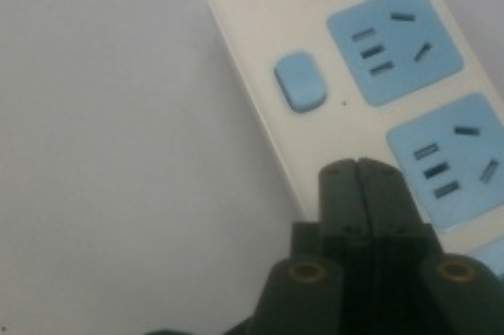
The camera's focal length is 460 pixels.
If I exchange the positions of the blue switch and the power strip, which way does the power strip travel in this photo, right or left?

Left.

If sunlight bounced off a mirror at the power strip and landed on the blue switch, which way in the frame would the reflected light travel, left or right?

Left.

